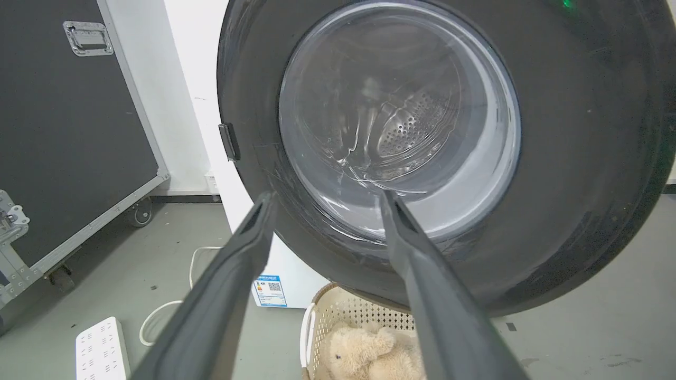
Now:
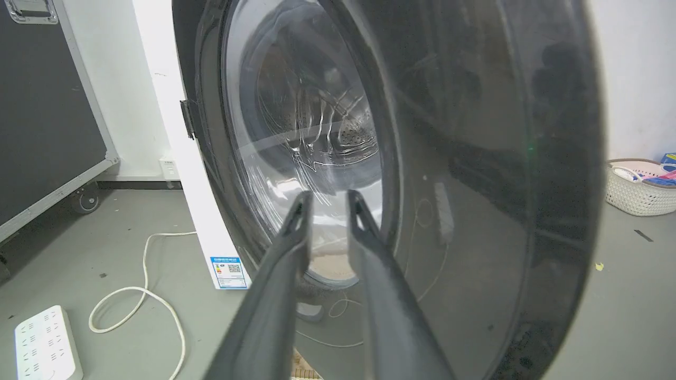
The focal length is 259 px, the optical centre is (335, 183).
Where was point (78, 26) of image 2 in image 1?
[130, 55]
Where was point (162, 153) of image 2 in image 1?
[207, 169]
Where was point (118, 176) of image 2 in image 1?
[169, 191]
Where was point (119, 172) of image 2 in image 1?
[170, 187]
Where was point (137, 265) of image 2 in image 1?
[184, 278]
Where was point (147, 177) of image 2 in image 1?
[194, 191]
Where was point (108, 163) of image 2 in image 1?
[159, 180]
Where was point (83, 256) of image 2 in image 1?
[137, 268]
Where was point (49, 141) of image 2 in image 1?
[107, 161]
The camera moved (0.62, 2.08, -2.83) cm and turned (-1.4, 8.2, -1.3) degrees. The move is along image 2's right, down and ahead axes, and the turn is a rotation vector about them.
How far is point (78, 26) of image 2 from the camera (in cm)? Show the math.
In image 1: (130, 55)
Lens distortion: too large to triangulate
Depth by eye ≈ 83.3 cm
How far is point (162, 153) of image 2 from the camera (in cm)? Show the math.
In image 1: (207, 169)
Lens distortion: small
Without the rotation = (207, 169) rotated by (1.4, -8.2, 1.3) degrees = (157, 158)
Shift in x = 157 - 162 = -5 px, too small to triangulate
Depth by eye ≈ 108.2 cm
